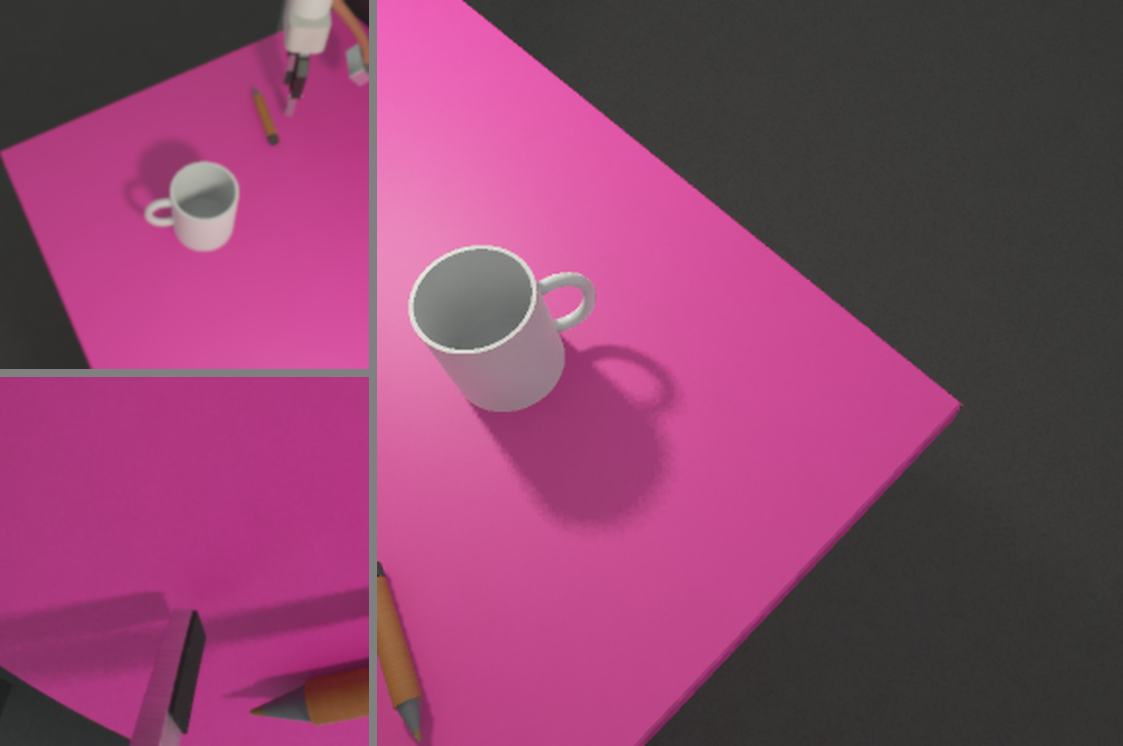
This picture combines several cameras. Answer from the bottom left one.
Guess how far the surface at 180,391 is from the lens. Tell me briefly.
Roughly 7.7 centimetres.
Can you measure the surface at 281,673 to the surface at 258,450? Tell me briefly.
About 8.7 centimetres.
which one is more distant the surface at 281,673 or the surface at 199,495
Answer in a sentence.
It would be the surface at 281,673.
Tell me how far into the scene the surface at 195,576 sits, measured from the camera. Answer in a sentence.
It's about 11.1 centimetres away.
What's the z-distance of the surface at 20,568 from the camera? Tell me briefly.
Maybe 12.5 centimetres.
